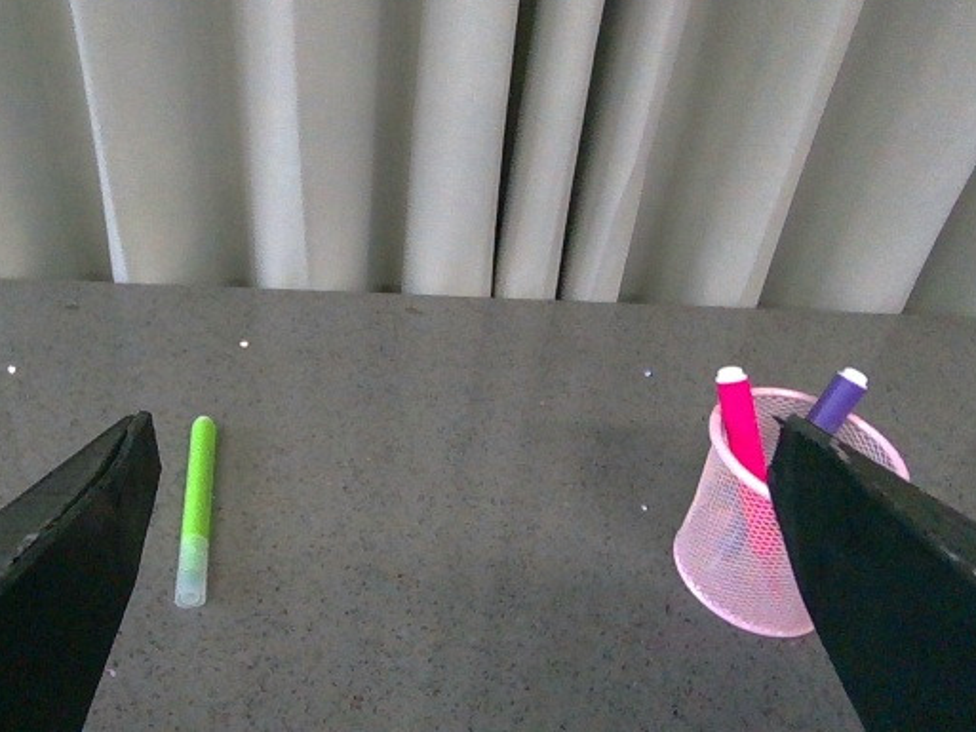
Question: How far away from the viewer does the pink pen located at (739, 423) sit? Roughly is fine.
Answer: 36 cm

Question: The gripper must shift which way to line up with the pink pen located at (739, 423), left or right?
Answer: right

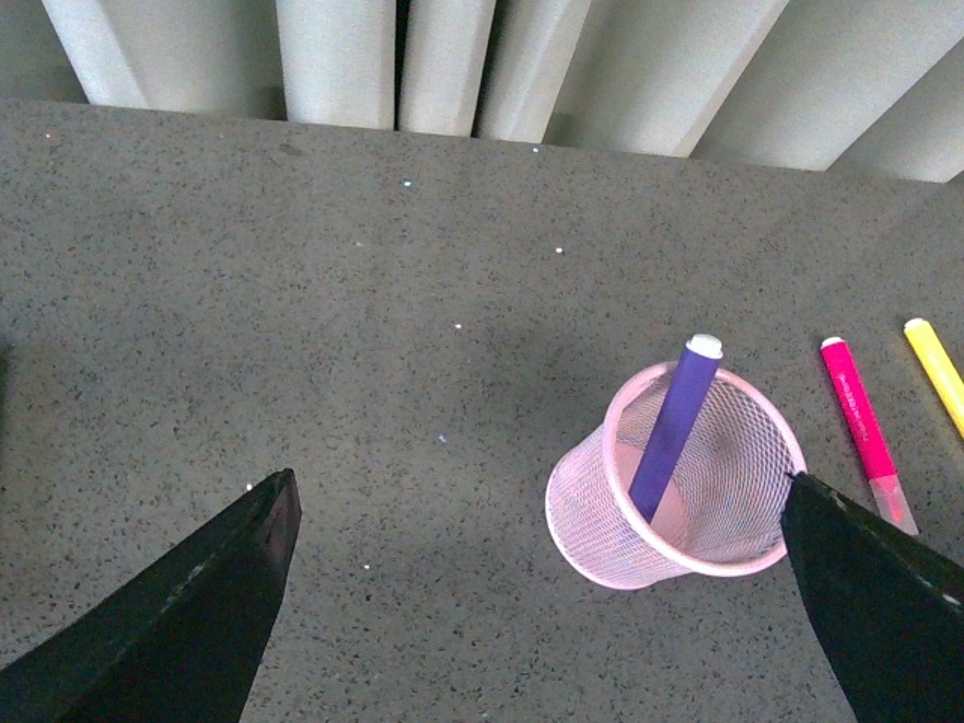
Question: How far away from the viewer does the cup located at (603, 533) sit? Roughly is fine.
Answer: 25 cm

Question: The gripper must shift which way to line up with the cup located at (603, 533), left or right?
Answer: right

